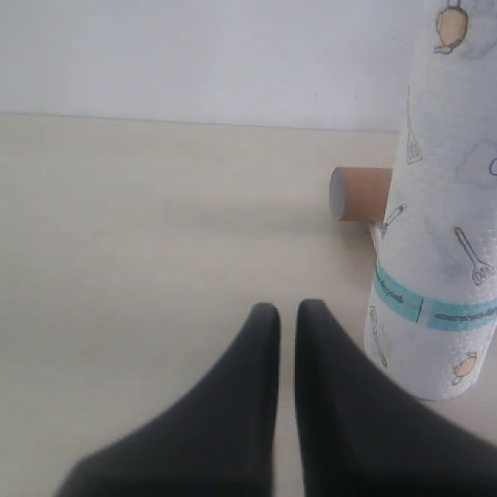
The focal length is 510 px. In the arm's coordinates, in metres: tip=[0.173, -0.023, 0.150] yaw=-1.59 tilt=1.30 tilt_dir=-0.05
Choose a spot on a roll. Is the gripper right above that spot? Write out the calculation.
Roll: pixel (476, 187)
Spot straight below the gripper: below the picture
Offset right in the picture ≈ 0.091 m
Offset up in the picture ≈ 0.133 m
Picture right, in the arm's axes = (cos(yaw), sin(yaw)) = (cos(-1.59), sin(-1.59)) = (-0.019, -1.000)
Picture up, in the arm's axes = (-sin(yaw), cos(yaw)) = (1.000, -0.019)
Move = offset right × picture right + offset up × picture up = 0.091 × (-0.019, -1.000) + 0.133 × (1.000, -0.019) = (0.131, -0.094) m
Goal = tip + move = (0.173, -0.023) + (0.131, -0.094) = (0.304, -0.117) m
Distance to move = √(0.131² + (-0.094)²) = 0.161 m
Lined up (within 0.02 m)? 0.161 ≥ 0.02, so no
